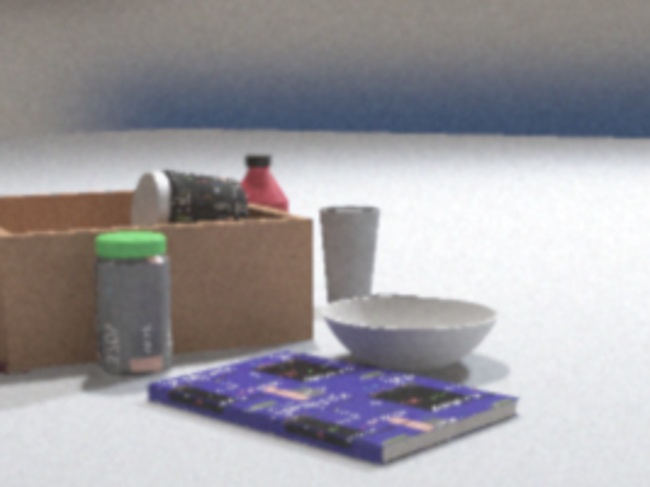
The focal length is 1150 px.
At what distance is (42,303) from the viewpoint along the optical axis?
100.5 centimetres

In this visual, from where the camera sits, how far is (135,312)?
0.968 meters

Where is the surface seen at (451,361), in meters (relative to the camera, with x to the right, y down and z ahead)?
(0.110, 0.103, 1.000)

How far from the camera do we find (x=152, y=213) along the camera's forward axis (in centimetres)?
115.2

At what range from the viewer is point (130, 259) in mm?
966

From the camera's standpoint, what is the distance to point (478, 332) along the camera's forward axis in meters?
0.982

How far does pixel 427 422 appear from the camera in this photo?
0.798 metres

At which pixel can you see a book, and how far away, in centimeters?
[337, 405], 84.1 centimeters

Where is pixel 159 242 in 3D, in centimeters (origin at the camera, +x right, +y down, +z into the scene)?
(-14.2, -0.1, 98.0)

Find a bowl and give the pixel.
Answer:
(410, 342)

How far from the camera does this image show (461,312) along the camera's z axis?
1.084 meters

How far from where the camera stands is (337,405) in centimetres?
84.1
